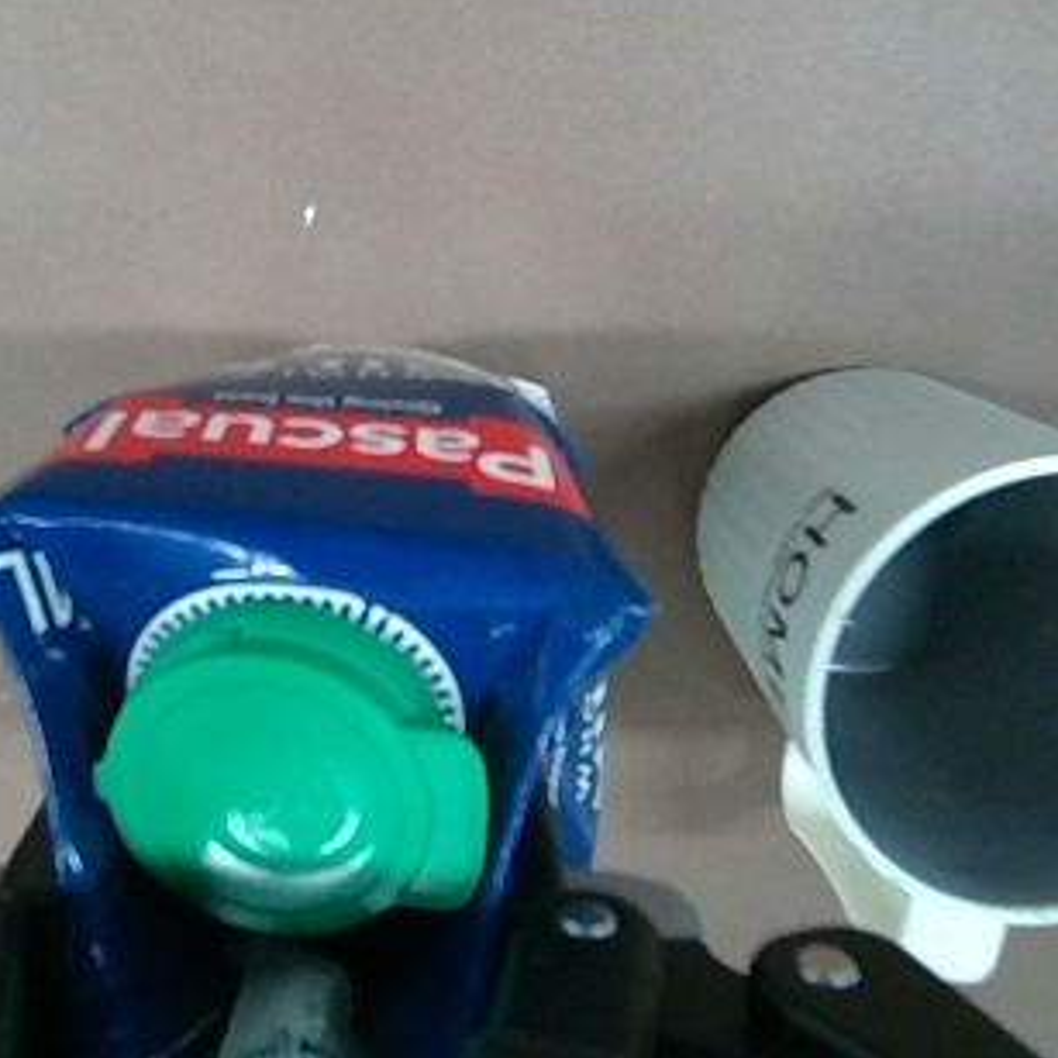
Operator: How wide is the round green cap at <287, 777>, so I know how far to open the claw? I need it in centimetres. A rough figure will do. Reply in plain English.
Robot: The physical width of the round green cap at <287, 777> comes out to 3 centimetres.
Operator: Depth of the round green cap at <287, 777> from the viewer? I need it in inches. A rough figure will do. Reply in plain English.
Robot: The camera sees the round green cap at <287, 777> at a depth of 4 inches.
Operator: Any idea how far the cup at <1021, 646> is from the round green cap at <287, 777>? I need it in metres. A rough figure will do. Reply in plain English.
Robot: The direct distance between the cup at <1021, 646> and the round green cap at <287, 777> works out to 0.23 metres.
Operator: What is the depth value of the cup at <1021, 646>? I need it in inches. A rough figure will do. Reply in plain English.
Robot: Looking through the camera, the cup at <1021, 646> is about 11 inches away.
